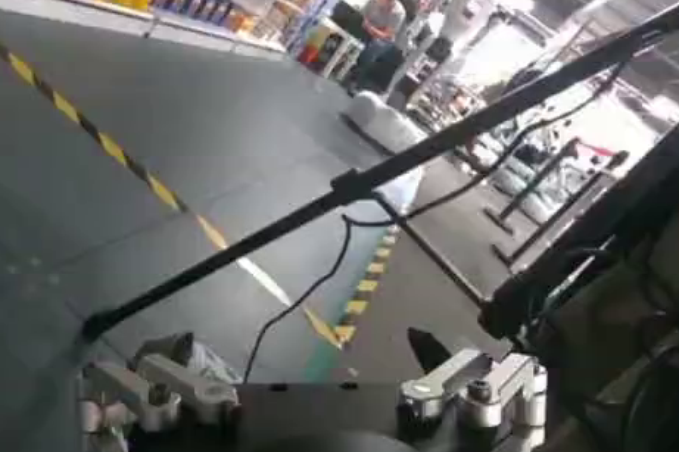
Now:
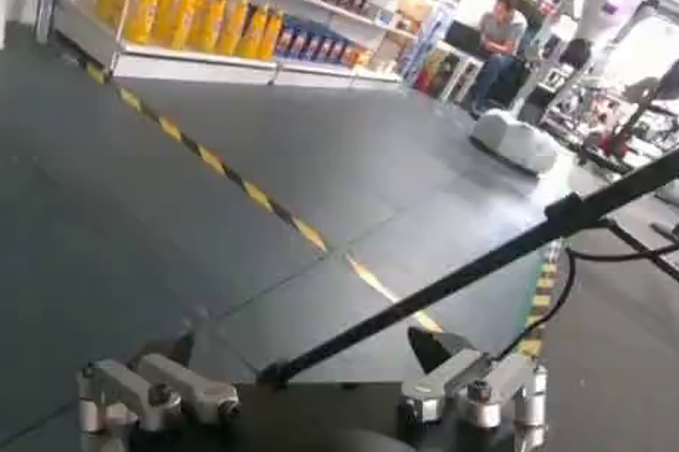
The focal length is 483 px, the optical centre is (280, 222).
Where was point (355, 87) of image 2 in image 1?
[237, 52]
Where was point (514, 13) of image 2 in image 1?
[395, 3]
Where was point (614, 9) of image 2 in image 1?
[471, 15]
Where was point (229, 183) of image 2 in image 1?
[82, 133]
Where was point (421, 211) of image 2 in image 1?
[282, 180]
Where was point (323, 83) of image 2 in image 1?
[203, 43]
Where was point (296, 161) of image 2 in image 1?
[161, 119]
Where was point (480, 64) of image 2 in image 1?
[362, 46]
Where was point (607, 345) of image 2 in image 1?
[424, 308]
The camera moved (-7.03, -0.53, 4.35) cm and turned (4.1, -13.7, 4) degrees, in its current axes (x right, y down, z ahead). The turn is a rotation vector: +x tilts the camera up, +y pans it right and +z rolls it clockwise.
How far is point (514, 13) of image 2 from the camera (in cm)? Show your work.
In image 1: (395, 3)
Lens distortion: small
Corrected for the turn = (395, 3) rotated by (-4.1, 13.7, -4) degrees = (505, 15)
Disparity in x = 505 − 514 = -9 px, too small to triangulate
Estimated depth ≈ 381.5 cm
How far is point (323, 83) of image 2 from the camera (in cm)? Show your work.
In image 1: (203, 43)
Lens distortion: small
Corrected for the turn = (203, 43) rotated by (-4.1, 13.7, -4) degrees = (309, 85)
Disparity in x = 309 − 323 = -14 px
Pixels from centre = 309 − 280 = 29 px
Depth = (focal length × move right − pixels from centre × move ahead) / disparity = (483 × (-7.03) − 29 × 4.35) / (-14) = (-3395.49 − 126.15) / (-14) = -3521.64 / (-14) = 251.5 cm
